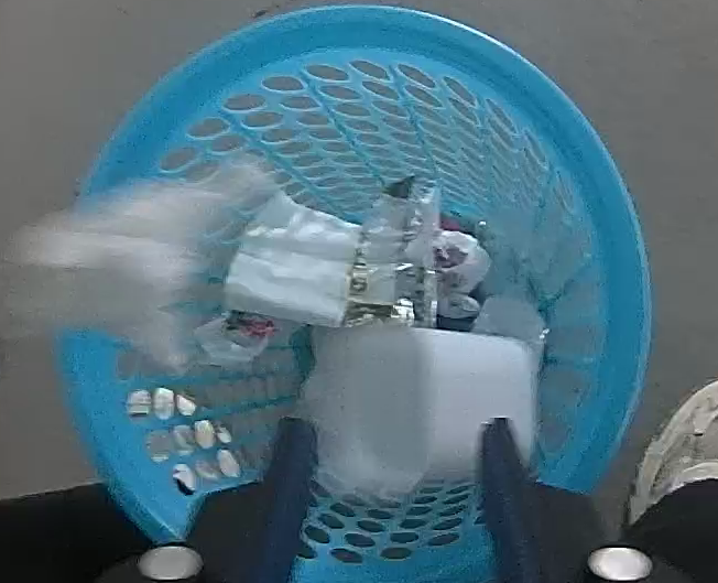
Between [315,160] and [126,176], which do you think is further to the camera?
[315,160]

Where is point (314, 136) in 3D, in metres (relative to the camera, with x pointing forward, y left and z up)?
(0.377, 0.026, 0.088)

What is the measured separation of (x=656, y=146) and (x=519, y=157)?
0.213 m

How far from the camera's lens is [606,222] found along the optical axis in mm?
241

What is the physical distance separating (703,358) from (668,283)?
6.0 centimetres

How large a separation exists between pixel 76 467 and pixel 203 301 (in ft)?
0.961

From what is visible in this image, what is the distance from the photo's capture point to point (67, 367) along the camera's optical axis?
304 millimetres

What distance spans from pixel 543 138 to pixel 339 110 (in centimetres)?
13.0

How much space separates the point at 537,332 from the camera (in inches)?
15.34

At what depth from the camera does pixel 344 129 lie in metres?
0.376

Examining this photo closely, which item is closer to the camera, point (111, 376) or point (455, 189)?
point (111, 376)

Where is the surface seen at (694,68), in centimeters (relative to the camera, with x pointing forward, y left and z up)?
(45.7, -25.7, 17.2)

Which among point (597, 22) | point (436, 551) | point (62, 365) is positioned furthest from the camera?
point (597, 22)

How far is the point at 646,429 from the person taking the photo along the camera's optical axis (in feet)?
1.450

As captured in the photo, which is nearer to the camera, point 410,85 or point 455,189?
point 410,85

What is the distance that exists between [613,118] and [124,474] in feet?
1.344

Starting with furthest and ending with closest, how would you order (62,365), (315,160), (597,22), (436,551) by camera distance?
(597,22)
(315,160)
(62,365)
(436,551)

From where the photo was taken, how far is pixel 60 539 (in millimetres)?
320

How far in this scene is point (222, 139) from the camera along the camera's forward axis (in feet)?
1.135

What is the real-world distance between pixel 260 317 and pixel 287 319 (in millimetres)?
17

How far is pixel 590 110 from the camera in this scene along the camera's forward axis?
1.572ft

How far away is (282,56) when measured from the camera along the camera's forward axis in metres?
0.305

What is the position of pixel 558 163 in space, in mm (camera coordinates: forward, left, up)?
(261, -80, 51)
